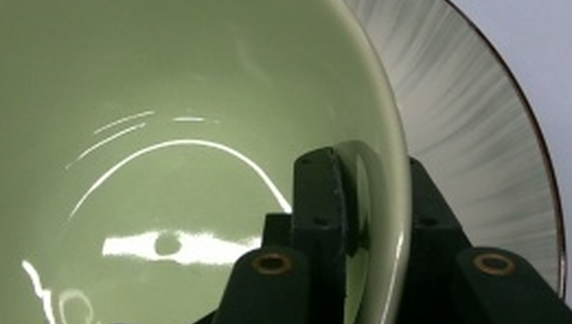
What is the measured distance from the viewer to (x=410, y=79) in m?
0.129

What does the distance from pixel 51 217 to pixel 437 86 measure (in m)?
0.105

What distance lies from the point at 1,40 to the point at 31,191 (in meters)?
0.039

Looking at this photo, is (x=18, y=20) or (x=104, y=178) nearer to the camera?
(x=18, y=20)

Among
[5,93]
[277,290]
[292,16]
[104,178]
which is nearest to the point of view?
[277,290]

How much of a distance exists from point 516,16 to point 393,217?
119 millimetres

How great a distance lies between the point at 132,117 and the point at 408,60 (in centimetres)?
7.6

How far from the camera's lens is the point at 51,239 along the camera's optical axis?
12.4cm

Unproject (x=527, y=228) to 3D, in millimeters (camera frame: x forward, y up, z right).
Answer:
(103, -15, 54)

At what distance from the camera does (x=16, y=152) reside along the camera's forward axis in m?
0.116

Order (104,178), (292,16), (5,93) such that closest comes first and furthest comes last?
(292,16)
(5,93)
(104,178)

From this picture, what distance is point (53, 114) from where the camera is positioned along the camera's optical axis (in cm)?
11.8

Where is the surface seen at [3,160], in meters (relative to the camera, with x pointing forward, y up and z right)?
(0.114, 0.000, -0.066)

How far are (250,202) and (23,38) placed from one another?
2.51 inches

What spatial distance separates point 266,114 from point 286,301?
0.208 ft

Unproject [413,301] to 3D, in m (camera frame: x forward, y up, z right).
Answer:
(0.073, -0.022, 0.020)

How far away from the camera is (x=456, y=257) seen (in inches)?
2.59

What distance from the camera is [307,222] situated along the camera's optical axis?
7.2 cm

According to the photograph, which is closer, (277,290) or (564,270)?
(277,290)

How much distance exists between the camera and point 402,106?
13.3cm

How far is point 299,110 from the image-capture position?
0.103 m

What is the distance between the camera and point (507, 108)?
107 mm

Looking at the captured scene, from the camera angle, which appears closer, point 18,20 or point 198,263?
point 18,20
